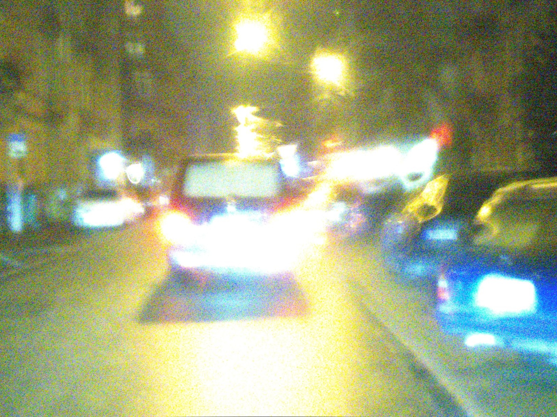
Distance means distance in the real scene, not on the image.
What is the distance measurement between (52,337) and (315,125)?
2116 inches

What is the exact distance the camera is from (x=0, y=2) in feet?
118

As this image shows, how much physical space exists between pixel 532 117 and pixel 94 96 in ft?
107

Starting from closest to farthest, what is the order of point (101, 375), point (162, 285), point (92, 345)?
point (101, 375) → point (92, 345) → point (162, 285)

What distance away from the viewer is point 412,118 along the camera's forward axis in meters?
58.9

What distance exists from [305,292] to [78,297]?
3157mm

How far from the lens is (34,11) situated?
125 feet

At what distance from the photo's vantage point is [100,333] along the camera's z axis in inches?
470

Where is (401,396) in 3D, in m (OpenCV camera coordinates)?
(0.89, 1.35, 8.62)

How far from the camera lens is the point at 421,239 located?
1437 centimetres

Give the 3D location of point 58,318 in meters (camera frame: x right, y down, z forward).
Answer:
(-2.46, 1.22, 13.32)

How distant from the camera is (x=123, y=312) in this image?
14.0 meters

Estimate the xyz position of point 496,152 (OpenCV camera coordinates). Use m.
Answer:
(10.98, -2.81, 60.24)

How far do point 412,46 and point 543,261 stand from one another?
167 ft

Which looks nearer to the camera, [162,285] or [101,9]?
[162,285]

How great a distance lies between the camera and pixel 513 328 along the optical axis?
8.63m

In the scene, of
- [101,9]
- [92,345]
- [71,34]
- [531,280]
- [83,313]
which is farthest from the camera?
[101,9]

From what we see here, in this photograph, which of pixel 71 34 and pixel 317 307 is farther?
pixel 71 34

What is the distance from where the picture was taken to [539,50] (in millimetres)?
31937

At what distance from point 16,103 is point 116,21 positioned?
34770 mm

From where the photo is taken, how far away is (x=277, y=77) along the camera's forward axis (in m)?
64.9

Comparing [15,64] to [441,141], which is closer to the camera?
[15,64]

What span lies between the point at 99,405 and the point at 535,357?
10.2 ft
